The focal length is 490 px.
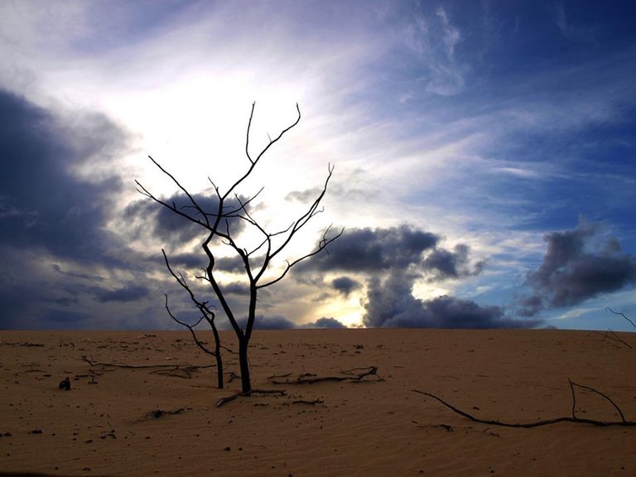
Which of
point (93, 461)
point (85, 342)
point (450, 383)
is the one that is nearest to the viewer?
point (93, 461)

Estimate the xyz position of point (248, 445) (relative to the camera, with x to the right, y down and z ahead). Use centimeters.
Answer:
(-89, 267, 638)

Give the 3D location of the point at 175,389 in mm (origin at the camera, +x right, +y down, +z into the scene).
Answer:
(-2951, 3140, 10273)

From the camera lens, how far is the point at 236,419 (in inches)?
307

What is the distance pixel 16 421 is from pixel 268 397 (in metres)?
4.16

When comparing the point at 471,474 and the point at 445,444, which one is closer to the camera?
the point at 471,474

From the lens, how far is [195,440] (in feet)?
21.3

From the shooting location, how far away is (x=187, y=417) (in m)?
7.77

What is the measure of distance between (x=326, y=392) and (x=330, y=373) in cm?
254

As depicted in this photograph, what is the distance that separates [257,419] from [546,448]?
4.25 m

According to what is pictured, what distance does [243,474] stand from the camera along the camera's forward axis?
5363 mm

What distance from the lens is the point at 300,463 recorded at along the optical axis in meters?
5.80

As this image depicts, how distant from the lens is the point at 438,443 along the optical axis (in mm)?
6840

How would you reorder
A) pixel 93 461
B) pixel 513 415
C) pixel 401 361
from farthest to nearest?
pixel 401 361 > pixel 513 415 > pixel 93 461

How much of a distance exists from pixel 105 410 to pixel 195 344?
457 inches

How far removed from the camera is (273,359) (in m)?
15.8

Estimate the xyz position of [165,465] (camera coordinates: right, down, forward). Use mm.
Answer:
(-1701, 2530, 5504)

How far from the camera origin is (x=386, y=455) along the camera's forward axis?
20.5 ft

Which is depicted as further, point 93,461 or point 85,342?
point 85,342

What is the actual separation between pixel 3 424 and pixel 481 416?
736 centimetres

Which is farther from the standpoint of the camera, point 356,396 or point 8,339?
point 8,339

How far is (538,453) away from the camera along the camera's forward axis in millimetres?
6637

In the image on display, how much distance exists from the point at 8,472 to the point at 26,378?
6.45 metres
